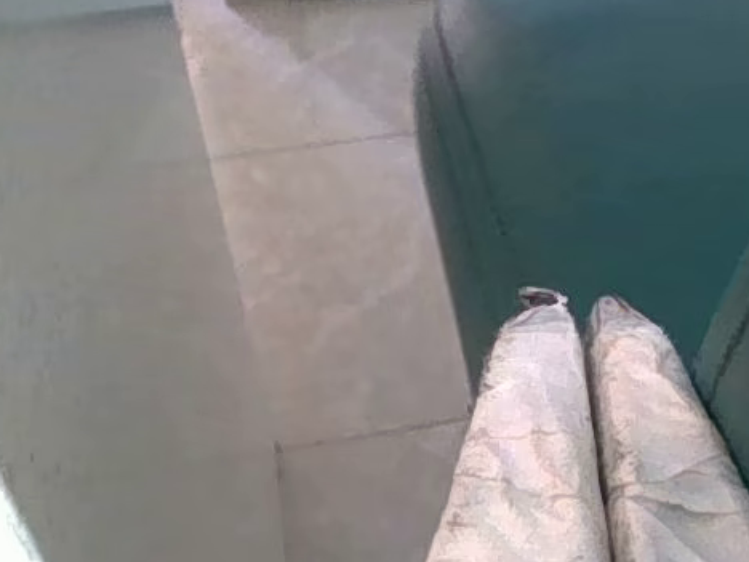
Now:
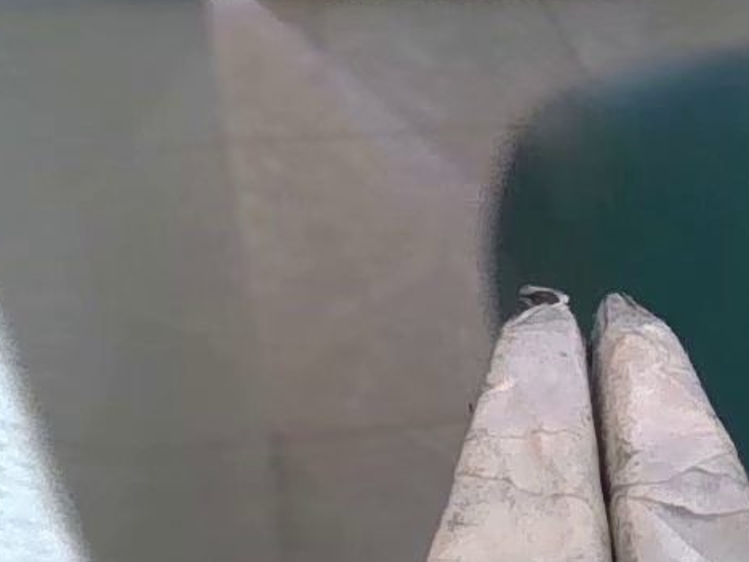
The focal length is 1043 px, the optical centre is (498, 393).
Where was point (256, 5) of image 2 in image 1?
[237, 19]
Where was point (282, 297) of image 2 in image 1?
[276, 307]
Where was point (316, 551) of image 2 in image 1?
[319, 558]
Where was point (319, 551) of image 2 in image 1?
[322, 558]
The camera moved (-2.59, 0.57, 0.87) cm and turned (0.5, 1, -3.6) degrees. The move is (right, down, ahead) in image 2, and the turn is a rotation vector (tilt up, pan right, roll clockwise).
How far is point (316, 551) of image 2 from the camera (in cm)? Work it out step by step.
Match in image 1: (319, 558)
Lens distortion: small
Without the rotation = (319, 558) rotated by (-0.5, -1, 3.6) degrees = (290, 556)
Parallax in x = 290 - 316 = -26 px
Pixels from centre = 290 - 498 = -208 px
Depth = (focal length * move right - pixels from centre * move ahead) / parallax = (1043 * (-2.59) - (-208) * 0.87) / (-26) = (-2701.37 - (-180.96)) / (-26) = -2520.41 / (-26) = 96.9 cm
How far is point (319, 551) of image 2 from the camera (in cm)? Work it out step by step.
Match in image 1: (322, 558)
Lens distortion: small
Without the rotation = (322, 558) rotated by (-0.5, -1, 3.6) degrees = (293, 556)
Parallax in x = 293 - 319 = -26 px
Pixels from centre = 293 - 498 = -205 px
Depth = (focal length * move right - pixels from centre * move ahead) / parallax = (1043 * (-2.59) - (-205) * 0.87) / (-26) = (-2701.37 - (-178.35)) / (-26) = -2523.02 / (-26) = 97.0 cm
